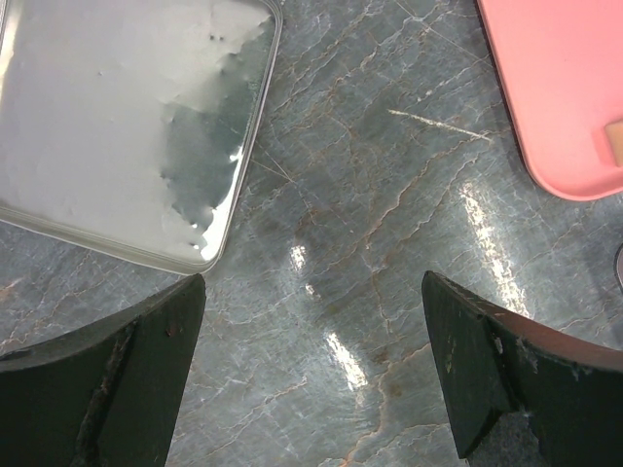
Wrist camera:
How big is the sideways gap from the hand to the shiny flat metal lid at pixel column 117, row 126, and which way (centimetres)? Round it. 13 centimetres to the left.
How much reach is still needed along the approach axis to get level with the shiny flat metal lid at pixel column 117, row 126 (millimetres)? Roughly 132 millimetres.
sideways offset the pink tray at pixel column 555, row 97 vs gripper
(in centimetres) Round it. 15 centimetres to the right.
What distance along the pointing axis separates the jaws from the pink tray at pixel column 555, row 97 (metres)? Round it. Roughly 0.13 metres.
